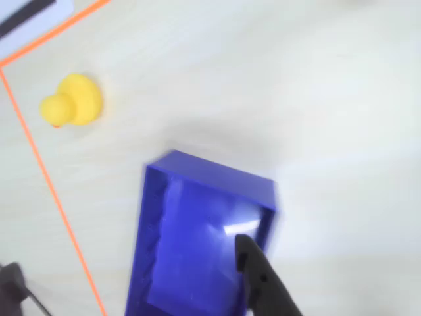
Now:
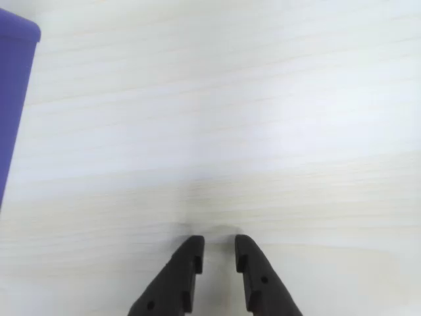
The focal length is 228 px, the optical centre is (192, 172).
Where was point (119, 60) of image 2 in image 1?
[300, 201]
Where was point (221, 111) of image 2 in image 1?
[375, 230]
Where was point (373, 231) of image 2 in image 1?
out of view
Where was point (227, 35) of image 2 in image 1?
[375, 184]
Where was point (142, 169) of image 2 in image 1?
[323, 265]
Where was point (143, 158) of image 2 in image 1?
[323, 259]
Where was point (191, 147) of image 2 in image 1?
[356, 252]
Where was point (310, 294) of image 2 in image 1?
out of view
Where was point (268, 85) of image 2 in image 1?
[405, 213]
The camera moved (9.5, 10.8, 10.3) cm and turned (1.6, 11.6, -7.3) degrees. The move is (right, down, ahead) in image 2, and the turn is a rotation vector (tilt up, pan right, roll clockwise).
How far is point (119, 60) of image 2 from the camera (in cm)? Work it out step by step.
Same point in image 1: (300, 201)
Lens distortion: small
Corrected for the turn = (300, 201) rotated by (-1.6, -11.6, 7.3) degrees = (244, 215)
Shift in y = 215 - 60 = 155 px
Pixels from centre = 215 - 172 = 43 px
Depth = (focal length · move down - pixels from centre · move ahead) / shift = (228 · 10.8 - 43 · 10.3) / 155 = (2462.4 - 442.9) / 155 = 2019.5 / 155 = 13.0 cm
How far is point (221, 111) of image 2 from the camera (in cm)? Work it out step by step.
Same point in image 1: (375, 230)
Lens distortion: small
Corrected for the turn = (375, 230) rotated by (-1.6, -11.6, 7.3) degrees = (302, 247)
Shift in y = 247 - 111 = 136 px
Pixels from centre = 247 - 172 = 75 px
Depth = (focal length · move down - pixels from centre · move ahead) / shift = (228 · 10.8 - 75 · 10.3) / 136 = (2462.4 - 772.5) / 136 = 1689.9 / 136 = 12.4 cm
